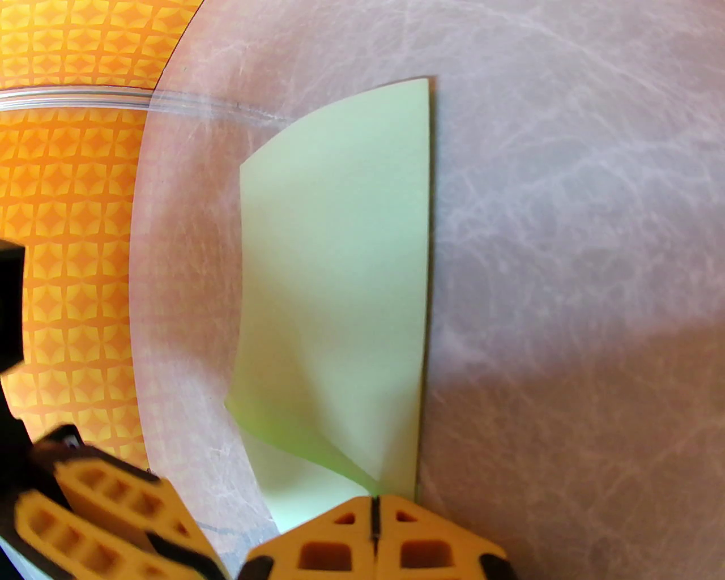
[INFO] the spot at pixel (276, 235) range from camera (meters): 0.126
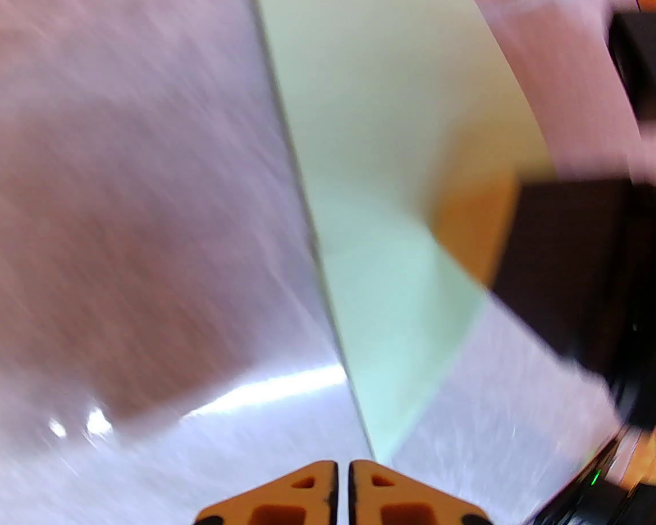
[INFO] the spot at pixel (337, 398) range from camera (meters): 0.133
